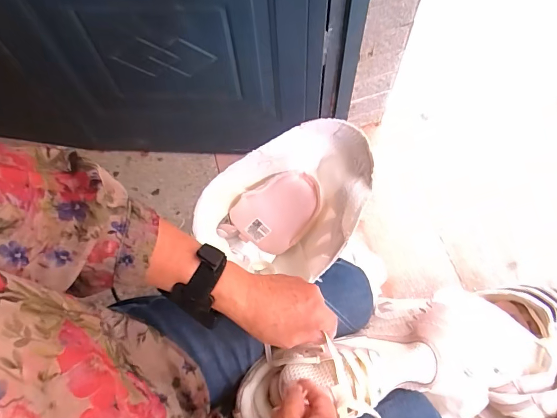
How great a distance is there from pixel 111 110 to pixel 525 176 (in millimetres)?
1142

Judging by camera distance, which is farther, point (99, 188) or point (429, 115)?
point (429, 115)

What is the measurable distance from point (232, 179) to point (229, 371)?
0.711 feet

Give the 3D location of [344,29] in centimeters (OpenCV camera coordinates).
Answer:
(13.3, -36.1, 76.1)

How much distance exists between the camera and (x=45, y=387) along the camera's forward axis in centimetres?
21.0

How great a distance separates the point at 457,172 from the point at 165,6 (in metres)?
0.893

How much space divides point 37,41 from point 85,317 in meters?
0.673

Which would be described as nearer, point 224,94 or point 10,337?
point 10,337

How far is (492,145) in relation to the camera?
1.161 meters

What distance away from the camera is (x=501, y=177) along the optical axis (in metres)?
1.099

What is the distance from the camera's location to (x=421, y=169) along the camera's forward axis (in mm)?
1107

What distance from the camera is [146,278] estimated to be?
31.3 cm

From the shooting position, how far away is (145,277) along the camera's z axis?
1.022ft

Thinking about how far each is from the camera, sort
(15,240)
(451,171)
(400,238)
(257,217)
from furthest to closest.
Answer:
(451,171)
(400,238)
(257,217)
(15,240)

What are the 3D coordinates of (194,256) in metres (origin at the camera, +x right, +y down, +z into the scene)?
(-0.070, 0.040, 0.318)

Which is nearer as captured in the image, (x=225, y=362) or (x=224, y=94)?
(x=225, y=362)

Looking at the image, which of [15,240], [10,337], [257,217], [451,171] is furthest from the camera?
[451,171]

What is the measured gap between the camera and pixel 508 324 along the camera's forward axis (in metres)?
0.735

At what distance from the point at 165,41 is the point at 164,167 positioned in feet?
1.380

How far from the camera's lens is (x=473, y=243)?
39.14 inches

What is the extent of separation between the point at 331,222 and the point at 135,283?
0.209 meters

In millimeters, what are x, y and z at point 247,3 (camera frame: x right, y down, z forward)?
(-54, -359, 662)

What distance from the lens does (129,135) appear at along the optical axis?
102.1cm
